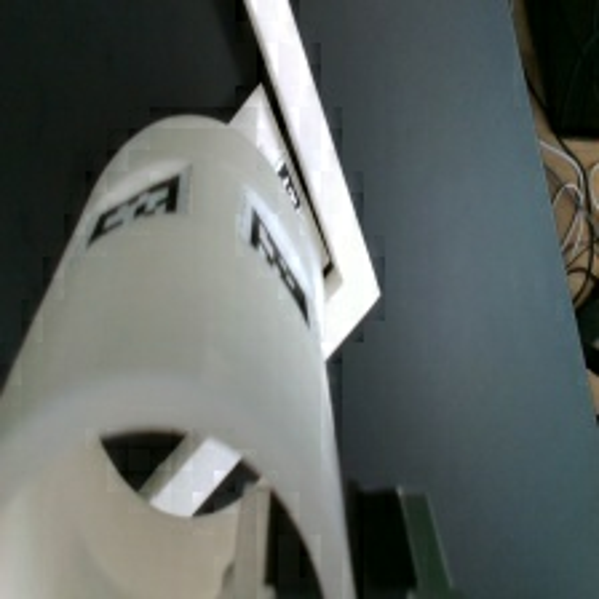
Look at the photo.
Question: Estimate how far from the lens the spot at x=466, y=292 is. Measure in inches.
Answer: 13.4

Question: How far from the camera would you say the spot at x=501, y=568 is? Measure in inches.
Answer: 15.0

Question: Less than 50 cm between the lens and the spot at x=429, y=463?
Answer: Yes.

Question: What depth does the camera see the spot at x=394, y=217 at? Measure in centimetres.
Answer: 32.1

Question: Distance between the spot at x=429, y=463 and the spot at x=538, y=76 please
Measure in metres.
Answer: 1.086

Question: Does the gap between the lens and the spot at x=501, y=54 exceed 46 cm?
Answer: No.

